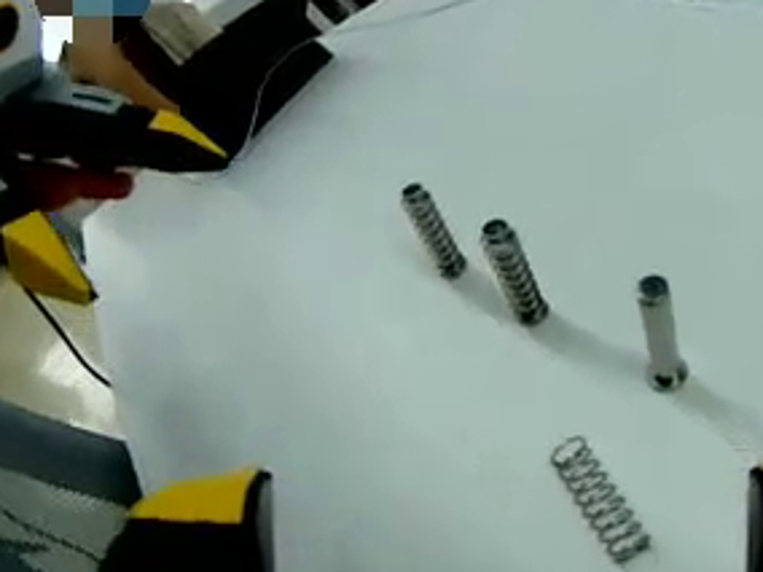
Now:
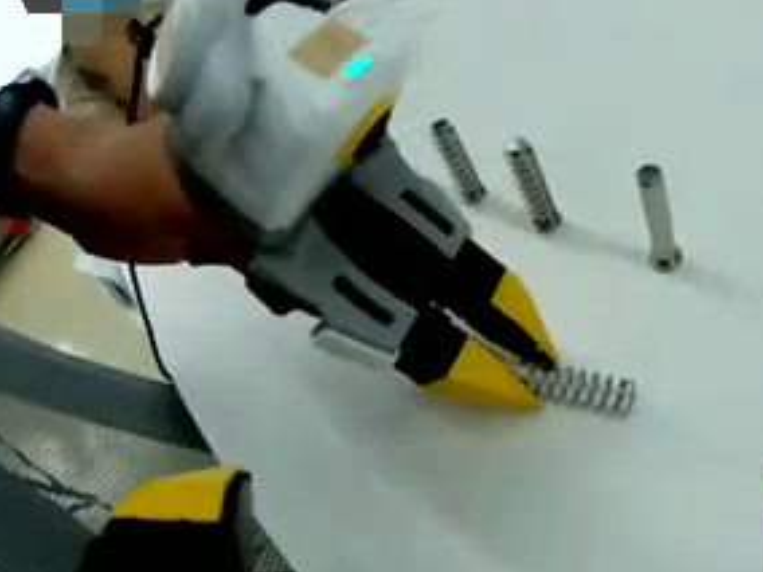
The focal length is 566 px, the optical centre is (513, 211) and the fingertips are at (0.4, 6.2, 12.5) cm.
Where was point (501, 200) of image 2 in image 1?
[481, 278]
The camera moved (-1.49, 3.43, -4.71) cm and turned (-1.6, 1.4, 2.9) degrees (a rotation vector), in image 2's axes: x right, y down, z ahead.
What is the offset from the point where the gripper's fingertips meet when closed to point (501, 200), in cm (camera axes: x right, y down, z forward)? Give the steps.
Match in image 1: (481, 278)
Lens distortion: small
With the camera's turn undone = (481, 278) rotated by (1.6, -1.4, -2.9) degrees = (470, 264)
Disparity in y = 264 - 200 = 64 px
Pixels from centre = 264 - 211 = 53 px
Depth = (focal length * move down - pixels from centre * move ahead) / disparity = (566 * 3.43 - 53 * (-4.71)) / 64 = (1941.38 - (-249.63)) / 64 = 2191.01 / 64 = 34.2 cm
Right of the camera = (x - centre x) * depth / focal length = (501 - 513) * 34.2 / 566 = -0.7 cm
Down from the camera = (y - centre y) * depth / focal length = (200 - 211) * 34.2 / 566 = -0.7 cm
Offset = (right, down, depth) - fingertips = (-0.7, -0.7, 34.2) - (0.4, 6.2, 12.5) = (-1.1, -6.9, 21.7) cm
Between the fingers? no
